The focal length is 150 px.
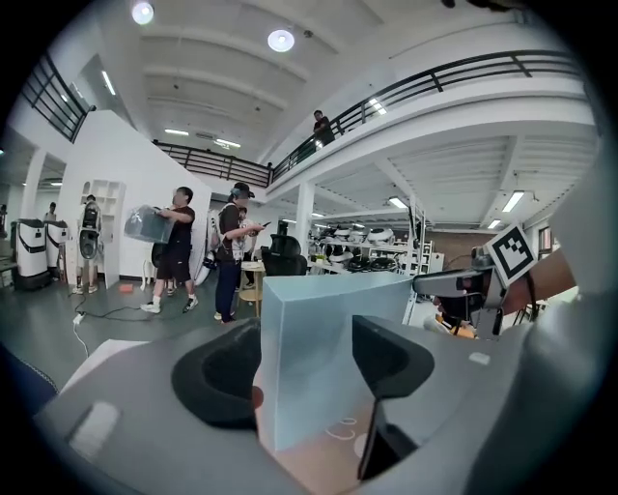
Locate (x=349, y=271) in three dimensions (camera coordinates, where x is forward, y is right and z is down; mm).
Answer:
(2042, 577, 360)

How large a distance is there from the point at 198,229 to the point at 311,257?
236.1cm

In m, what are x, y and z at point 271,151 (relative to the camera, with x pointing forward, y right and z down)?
(5.556, -1.611, -4.119)

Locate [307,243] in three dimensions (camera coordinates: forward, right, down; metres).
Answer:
(2.939, -0.031, -0.064)

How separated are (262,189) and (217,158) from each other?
1822 millimetres

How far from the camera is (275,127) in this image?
5072 mm

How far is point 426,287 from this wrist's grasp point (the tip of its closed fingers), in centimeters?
18.6

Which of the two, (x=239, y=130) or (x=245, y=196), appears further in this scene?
(x=239, y=130)

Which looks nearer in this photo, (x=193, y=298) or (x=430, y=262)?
(x=193, y=298)

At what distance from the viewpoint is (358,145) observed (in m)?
1.809

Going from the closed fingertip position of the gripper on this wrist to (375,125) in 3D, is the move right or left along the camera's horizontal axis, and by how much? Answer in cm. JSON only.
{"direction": "right", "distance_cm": 85.6}

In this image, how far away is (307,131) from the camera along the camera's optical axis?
4.420 metres

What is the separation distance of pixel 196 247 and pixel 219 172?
282.2cm

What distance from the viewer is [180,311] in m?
1.492

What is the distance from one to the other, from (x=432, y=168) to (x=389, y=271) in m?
2.118

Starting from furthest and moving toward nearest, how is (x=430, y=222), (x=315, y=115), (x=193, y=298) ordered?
(x=430, y=222) > (x=315, y=115) > (x=193, y=298)

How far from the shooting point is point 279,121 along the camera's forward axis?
15.645ft

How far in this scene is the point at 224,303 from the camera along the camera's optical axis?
145.5 centimetres

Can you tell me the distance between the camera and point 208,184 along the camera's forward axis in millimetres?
3640

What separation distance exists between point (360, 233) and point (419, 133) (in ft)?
4.769

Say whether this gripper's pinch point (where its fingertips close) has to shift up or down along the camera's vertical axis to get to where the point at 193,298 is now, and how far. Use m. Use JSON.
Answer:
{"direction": "down", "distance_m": 0.709}

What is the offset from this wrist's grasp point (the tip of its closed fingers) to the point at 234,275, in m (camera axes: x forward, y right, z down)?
(1.374, -0.832, 0.264)

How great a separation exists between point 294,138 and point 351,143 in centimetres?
410.8

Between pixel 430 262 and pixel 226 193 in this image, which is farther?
pixel 430 262

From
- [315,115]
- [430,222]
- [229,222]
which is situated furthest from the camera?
[430,222]

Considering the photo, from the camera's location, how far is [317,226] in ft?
10.382

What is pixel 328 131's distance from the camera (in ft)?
9.104
